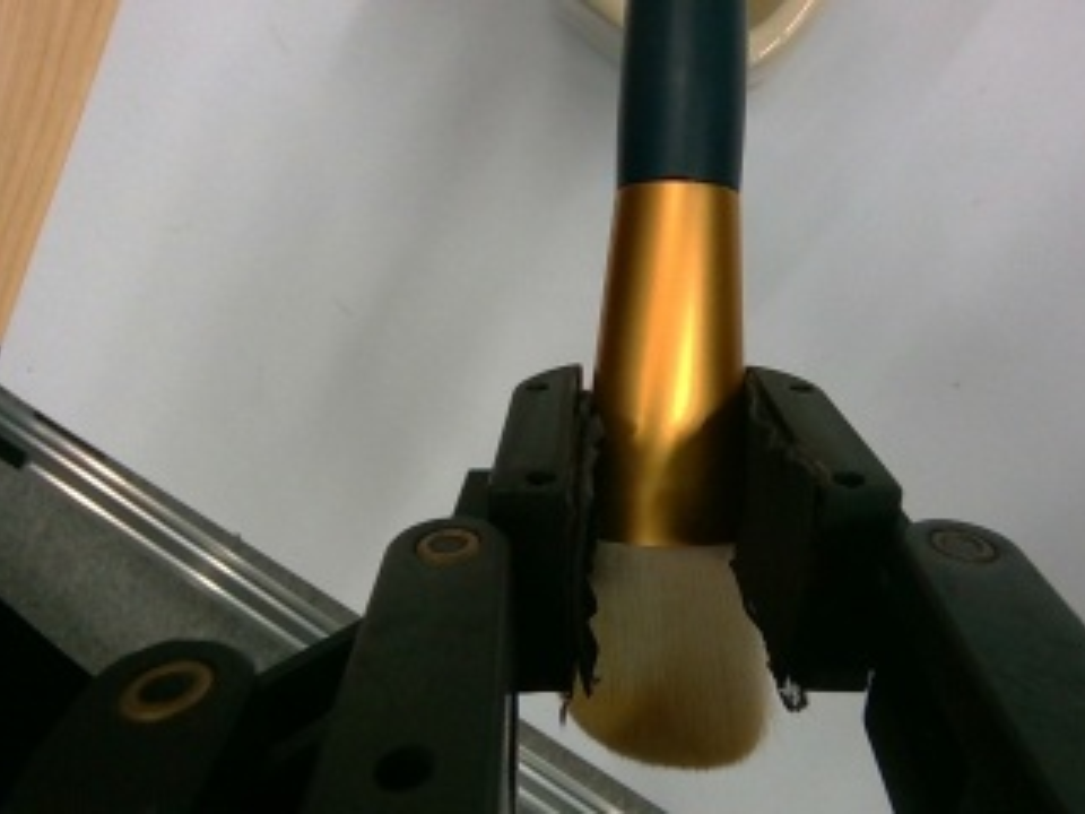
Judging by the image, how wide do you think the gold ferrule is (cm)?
2.0
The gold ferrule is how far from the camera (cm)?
9.8
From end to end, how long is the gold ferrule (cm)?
4.8
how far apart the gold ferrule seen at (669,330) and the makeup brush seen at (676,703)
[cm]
4.8
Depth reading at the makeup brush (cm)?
9.3
